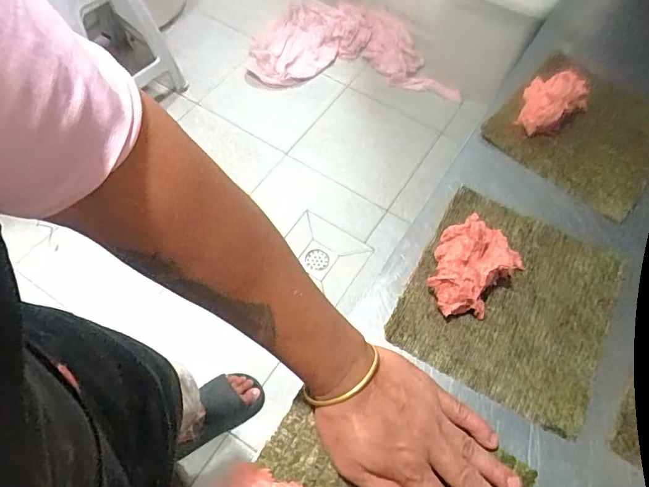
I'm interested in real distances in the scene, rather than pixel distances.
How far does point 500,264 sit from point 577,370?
0.382 ft

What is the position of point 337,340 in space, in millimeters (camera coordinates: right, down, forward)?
(10, 74, 351)

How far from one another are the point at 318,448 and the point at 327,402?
53 millimetres

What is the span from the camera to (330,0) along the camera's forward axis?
2.09 meters

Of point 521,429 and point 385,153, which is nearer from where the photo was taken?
point 521,429

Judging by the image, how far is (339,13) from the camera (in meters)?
1.96

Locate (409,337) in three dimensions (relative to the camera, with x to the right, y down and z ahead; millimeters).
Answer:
(79, 87, 432)

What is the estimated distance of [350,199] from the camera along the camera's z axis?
147.5cm

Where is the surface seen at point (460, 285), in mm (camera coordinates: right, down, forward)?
(126, 39, 430)

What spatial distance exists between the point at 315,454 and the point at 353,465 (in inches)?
1.74

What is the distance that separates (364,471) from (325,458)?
4.4cm

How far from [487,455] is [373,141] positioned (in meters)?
1.26

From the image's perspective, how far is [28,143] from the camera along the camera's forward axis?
0.20m

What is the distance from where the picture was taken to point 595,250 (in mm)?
484

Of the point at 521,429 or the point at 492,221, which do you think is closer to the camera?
the point at 521,429

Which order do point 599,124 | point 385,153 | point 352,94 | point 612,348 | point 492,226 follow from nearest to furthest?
point 612,348
point 492,226
point 599,124
point 385,153
point 352,94

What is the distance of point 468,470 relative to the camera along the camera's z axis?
35.8 cm

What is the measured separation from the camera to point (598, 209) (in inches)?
20.02

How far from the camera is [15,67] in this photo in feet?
0.61

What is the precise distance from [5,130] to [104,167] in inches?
1.67

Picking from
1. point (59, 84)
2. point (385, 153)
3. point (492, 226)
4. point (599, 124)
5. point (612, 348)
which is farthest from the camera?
point (385, 153)

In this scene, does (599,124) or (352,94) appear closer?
(599,124)

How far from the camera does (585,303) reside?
0.46 m
